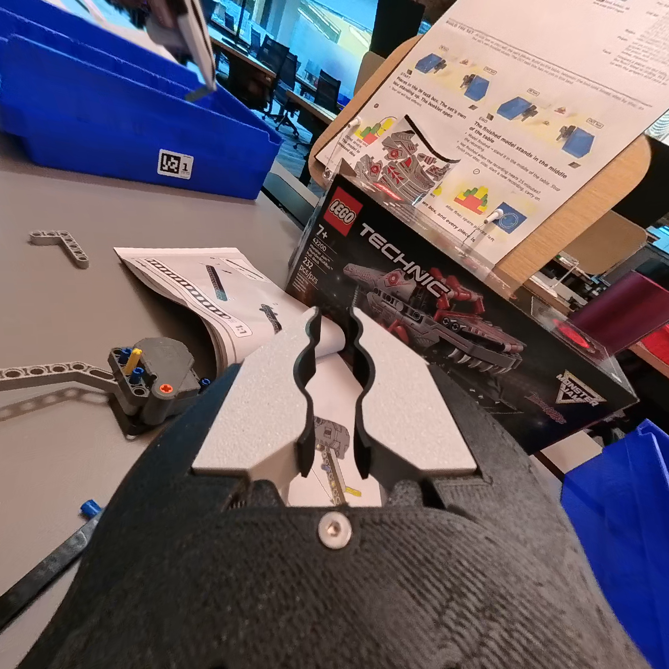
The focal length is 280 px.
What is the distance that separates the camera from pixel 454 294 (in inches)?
8.30

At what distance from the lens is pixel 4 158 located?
0.871 ft

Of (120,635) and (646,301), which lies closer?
(120,635)

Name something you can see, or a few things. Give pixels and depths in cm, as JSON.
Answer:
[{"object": "partly built assembly", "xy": [152, 380], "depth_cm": 15.9}, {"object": "bin", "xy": [127, 119], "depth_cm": 29.1}, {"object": "grey L-shaped beam", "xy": [61, 242], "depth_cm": 22.6}, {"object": "blue pin", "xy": [90, 507], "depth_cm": 12.7}, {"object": "long black beam", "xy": [43, 564], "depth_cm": 11.0}, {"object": "stand", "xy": [611, 187], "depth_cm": 27.2}]

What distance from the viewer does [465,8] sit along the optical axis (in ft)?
1.159

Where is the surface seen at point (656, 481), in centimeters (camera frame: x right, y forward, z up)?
(24.3, 21.1, -11.0)

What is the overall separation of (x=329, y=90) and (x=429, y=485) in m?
4.788

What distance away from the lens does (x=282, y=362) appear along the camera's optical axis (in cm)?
9.4

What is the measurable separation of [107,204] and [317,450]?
322 millimetres

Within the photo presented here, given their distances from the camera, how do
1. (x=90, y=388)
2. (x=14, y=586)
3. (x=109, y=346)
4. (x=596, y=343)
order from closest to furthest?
(x=14, y=586)
(x=90, y=388)
(x=109, y=346)
(x=596, y=343)

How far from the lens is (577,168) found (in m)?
0.284

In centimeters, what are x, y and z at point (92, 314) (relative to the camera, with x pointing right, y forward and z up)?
(-17.1, 19.8, 1.4)

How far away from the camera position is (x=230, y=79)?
2913mm

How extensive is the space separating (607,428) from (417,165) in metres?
1.147

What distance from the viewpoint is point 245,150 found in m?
0.391

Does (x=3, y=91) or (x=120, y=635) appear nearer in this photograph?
(x=120, y=635)

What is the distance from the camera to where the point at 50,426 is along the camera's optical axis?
0.477 ft

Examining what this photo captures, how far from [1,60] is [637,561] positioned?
0.570 m
